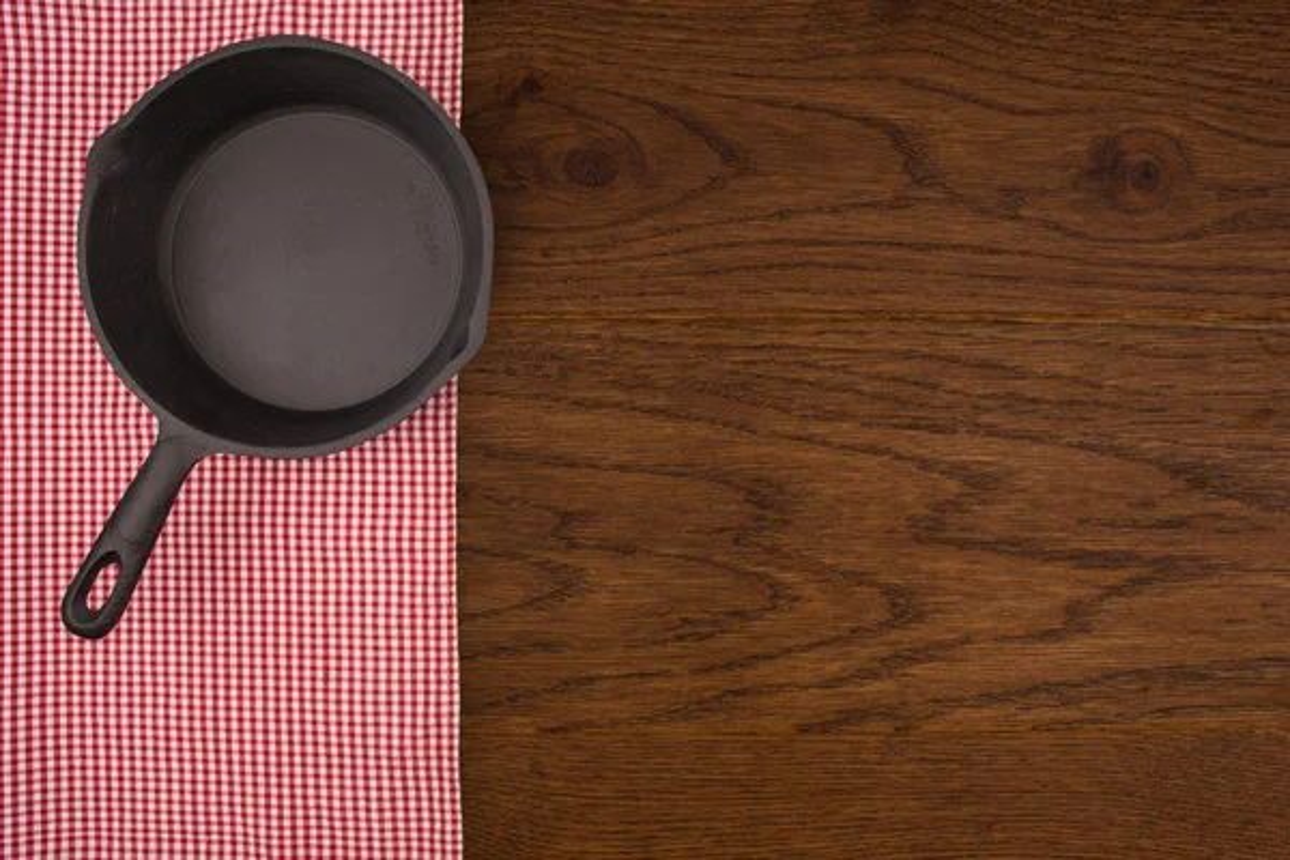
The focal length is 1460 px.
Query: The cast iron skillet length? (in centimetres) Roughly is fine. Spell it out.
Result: thirty-four centimetres
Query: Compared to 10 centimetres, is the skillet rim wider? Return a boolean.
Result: true
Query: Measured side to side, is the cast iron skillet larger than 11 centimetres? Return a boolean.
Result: true
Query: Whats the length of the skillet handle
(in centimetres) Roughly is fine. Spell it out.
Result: eleven centimetres
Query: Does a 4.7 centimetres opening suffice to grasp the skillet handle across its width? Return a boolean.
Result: true
